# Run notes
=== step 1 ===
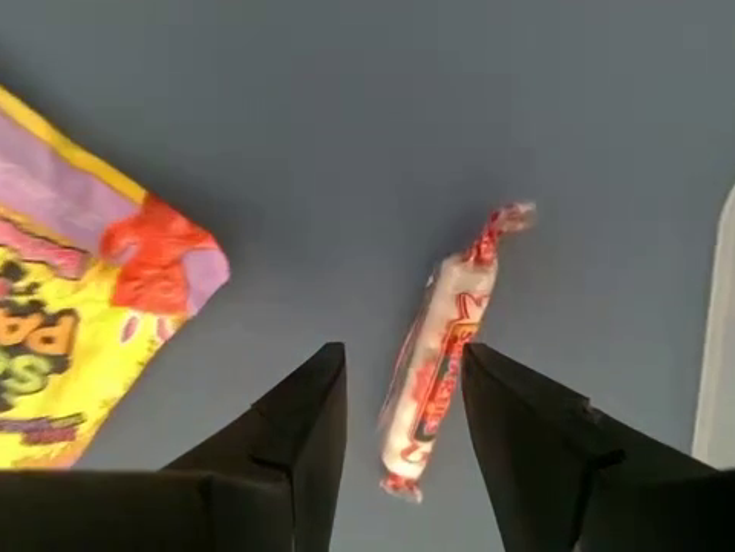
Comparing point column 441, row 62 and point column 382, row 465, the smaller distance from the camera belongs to point column 441, row 62.
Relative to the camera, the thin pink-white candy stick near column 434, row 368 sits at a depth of 12.1 cm.
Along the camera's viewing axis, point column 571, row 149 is 10.4 cm out.
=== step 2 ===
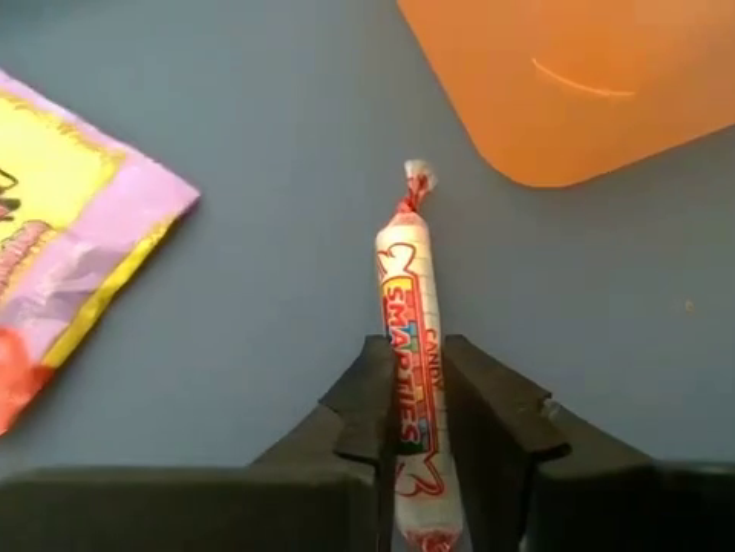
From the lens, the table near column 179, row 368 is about 10.9 cm away.
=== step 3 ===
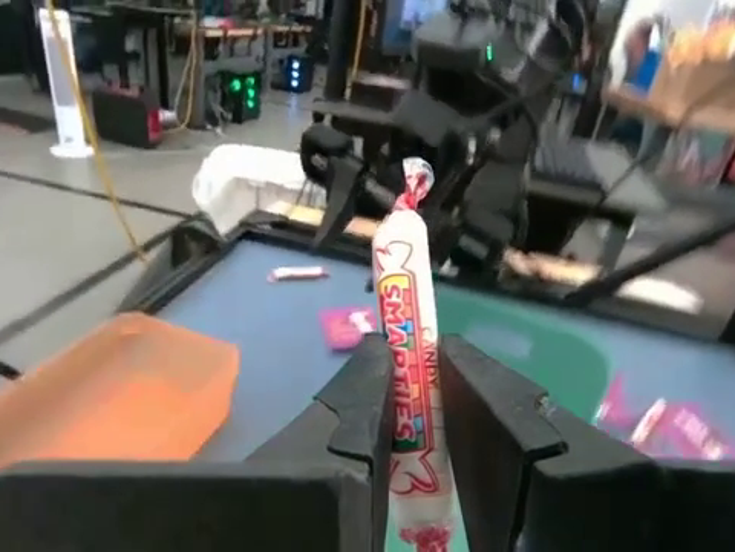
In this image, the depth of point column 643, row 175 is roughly 126.1 cm.
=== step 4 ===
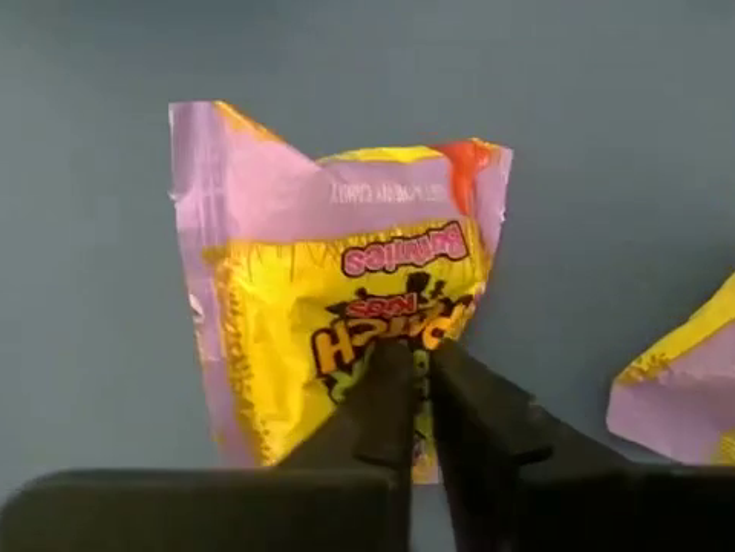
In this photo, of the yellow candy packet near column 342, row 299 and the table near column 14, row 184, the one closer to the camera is the yellow candy packet.
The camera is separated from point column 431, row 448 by 10.1 cm.
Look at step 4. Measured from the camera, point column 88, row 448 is 12.6 cm away.
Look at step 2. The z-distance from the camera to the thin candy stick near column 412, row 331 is 9.9 cm.
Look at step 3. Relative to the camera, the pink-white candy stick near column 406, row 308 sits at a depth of 10.0 cm.
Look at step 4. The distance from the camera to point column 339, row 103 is 12.0 cm.
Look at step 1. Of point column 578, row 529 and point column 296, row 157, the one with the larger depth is point column 296, row 157.
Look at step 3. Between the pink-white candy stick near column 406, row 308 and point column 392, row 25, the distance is 102.2 cm.
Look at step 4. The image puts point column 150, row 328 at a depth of 12.6 cm.
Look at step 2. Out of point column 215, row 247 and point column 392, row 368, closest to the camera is point column 392, row 368.
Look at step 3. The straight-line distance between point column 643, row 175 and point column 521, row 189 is 79.5 cm.
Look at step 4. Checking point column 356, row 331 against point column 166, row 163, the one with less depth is point column 356, row 331.
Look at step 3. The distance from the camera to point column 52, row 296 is 200.7 cm.
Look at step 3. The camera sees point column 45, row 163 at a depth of 332.3 cm.
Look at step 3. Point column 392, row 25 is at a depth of 98.8 cm.
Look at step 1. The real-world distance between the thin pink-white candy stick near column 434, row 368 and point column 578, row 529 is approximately 5.8 cm.
